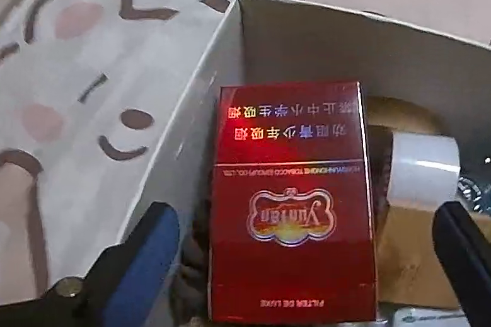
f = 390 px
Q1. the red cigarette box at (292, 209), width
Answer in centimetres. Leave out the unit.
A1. 5.5

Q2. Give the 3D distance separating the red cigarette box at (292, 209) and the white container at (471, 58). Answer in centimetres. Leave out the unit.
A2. 9.3

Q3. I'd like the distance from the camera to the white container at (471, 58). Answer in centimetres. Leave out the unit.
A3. 14.8

